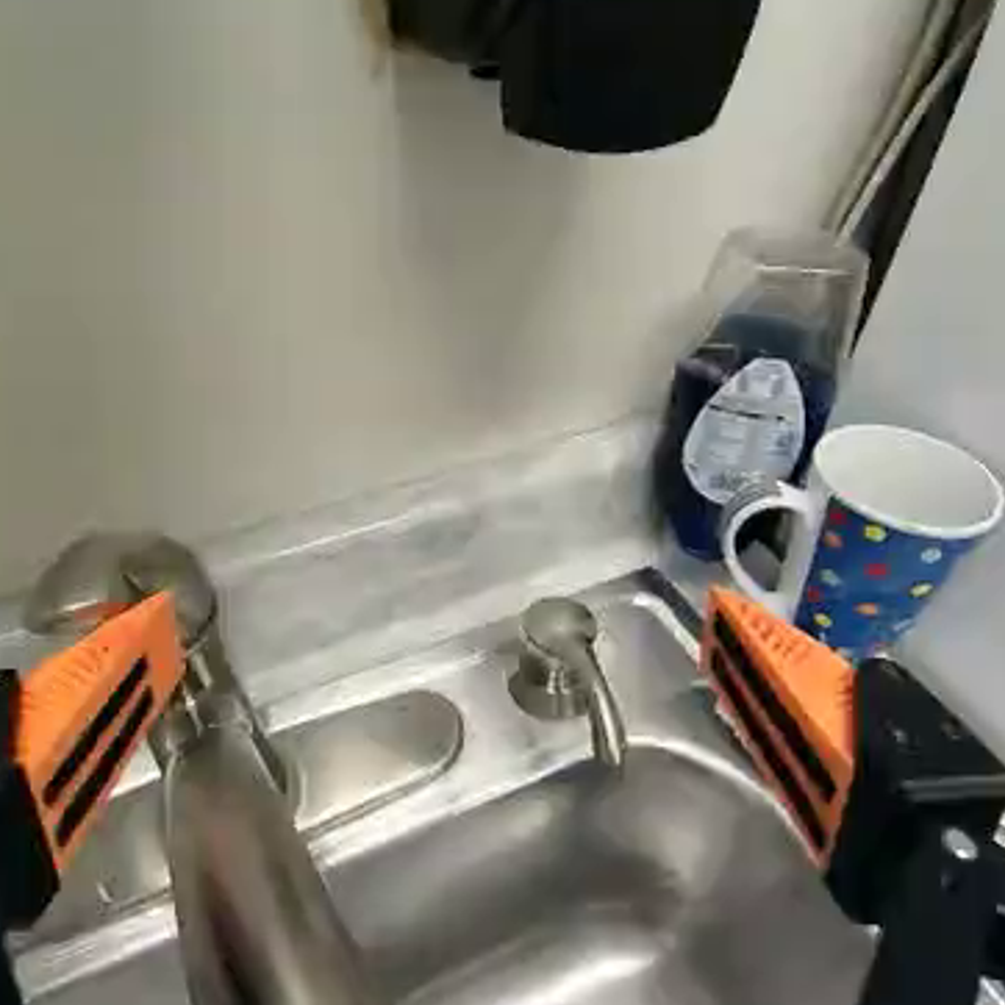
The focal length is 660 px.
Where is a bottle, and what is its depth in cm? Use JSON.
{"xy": [750, 398], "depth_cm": 37.6}
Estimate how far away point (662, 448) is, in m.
0.443
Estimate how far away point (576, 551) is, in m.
0.479
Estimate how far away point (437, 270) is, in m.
0.342
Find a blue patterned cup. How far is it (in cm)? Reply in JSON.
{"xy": [898, 501], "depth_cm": 34.4}
